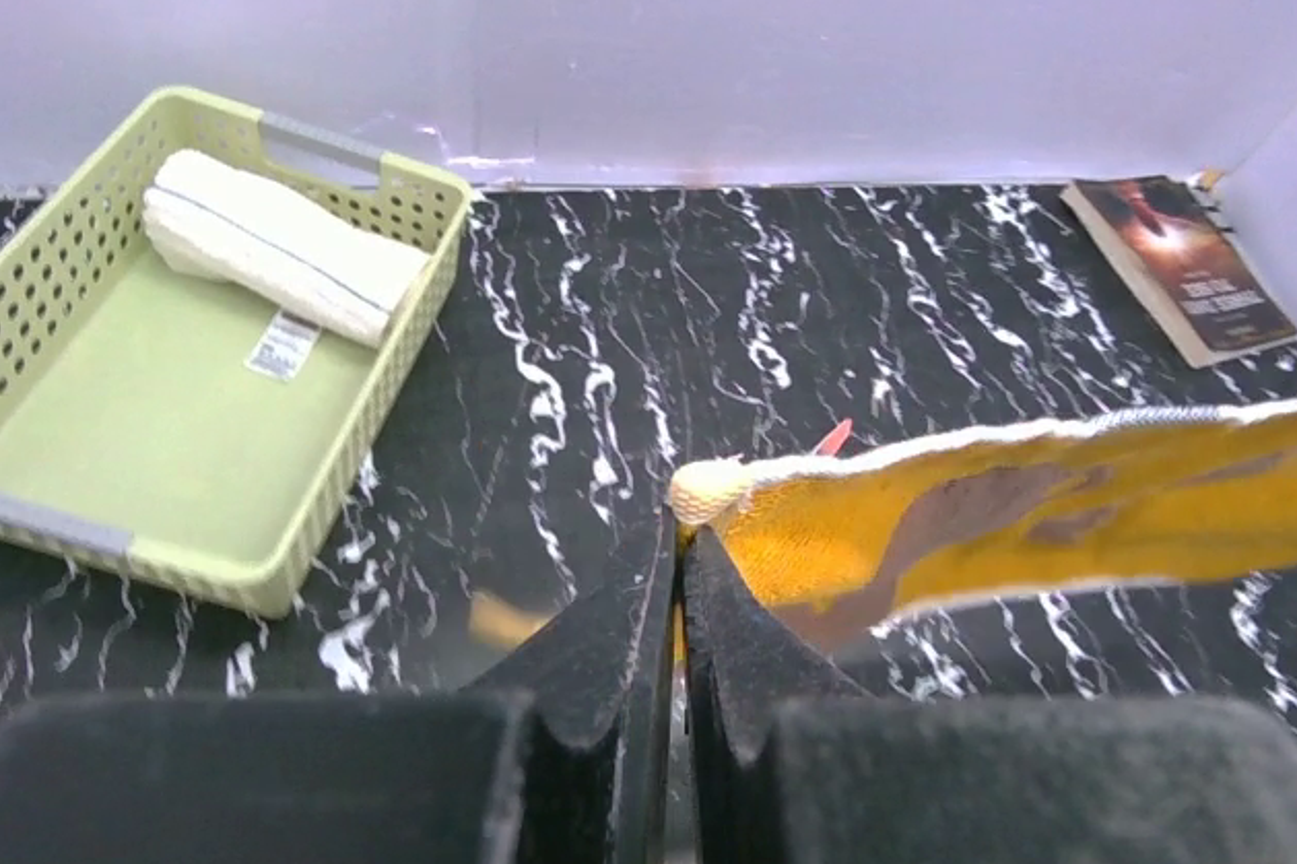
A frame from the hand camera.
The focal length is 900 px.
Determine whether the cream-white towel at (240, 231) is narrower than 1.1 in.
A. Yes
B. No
B
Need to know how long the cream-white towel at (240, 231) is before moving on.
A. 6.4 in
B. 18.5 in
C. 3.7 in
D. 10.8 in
A
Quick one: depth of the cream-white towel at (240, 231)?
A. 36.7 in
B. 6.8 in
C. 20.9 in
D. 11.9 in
C
